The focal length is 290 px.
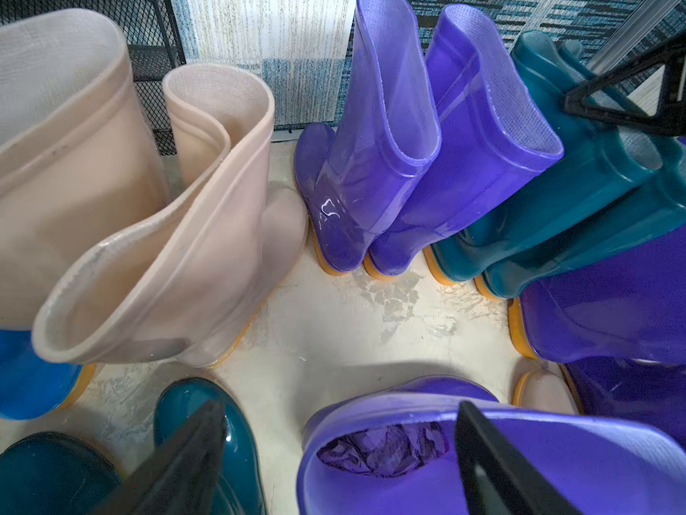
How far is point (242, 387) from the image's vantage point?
0.34 metres

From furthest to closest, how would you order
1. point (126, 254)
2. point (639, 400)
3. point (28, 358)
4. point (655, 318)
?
point (639, 400)
point (655, 318)
point (28, 358)
point (126, 254)

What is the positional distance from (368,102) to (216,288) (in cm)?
16.1

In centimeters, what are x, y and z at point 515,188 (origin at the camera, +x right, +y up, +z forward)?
(13.0, 4.9, 22.0)

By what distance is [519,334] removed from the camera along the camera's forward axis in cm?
42.6

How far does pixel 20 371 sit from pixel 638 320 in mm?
542

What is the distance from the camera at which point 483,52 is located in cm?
22.0

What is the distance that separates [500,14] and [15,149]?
61.6cm

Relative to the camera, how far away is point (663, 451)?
0.13 meters

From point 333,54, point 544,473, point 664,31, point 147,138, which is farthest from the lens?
point 664,31

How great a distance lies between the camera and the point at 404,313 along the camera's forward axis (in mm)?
422

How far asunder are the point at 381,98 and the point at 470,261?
0.25 metres

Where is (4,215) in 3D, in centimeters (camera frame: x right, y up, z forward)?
(-15.3, 1.8, 13.2)

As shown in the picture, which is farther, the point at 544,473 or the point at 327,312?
the point at 327,312

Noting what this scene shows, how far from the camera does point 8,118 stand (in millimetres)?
138

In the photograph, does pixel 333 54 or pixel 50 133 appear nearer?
pixel 50 133

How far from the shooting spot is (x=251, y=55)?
401 millimetres

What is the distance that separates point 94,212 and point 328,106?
42.4 centimetres

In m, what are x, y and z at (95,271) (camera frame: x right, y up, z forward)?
(-0.095, -0.005, 0.113)

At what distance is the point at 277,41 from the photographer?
15.54 inches

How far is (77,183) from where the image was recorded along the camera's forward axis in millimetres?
156

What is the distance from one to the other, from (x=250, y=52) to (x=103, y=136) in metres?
0.31

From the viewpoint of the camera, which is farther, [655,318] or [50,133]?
[655,318]
